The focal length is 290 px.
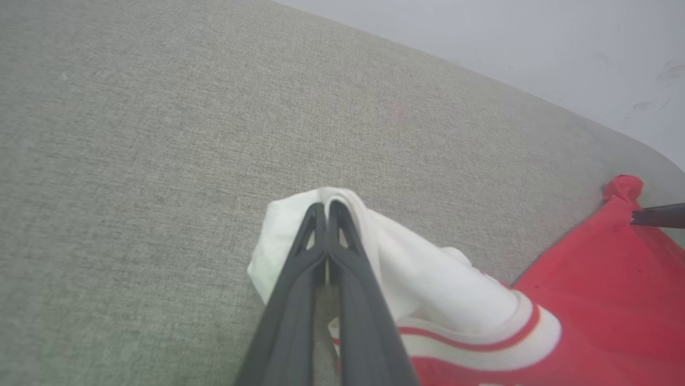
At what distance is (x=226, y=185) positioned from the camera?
6.05 inches

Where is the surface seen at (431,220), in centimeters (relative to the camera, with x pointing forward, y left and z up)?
(18.6, -5.6, -1.7)

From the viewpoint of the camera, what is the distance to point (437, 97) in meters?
0.289

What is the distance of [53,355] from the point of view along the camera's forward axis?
0.096 meters

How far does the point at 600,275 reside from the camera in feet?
0.682

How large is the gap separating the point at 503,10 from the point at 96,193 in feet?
2.086

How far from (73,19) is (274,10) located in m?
0.184

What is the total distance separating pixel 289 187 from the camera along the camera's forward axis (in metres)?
0.166

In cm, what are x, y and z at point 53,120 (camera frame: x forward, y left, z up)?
(14.4, 15.5, 3.9)

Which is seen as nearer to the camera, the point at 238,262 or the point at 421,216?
the point at 238,262

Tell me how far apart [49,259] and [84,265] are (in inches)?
0.53

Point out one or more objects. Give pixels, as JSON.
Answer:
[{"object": "sleeve", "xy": [421, 271]}]

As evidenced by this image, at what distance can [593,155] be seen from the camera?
0.336 m

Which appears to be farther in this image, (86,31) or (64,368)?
(86,31)

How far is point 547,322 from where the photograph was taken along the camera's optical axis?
100 mm

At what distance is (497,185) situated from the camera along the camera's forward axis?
0.230 m

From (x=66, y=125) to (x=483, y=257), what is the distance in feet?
0.823
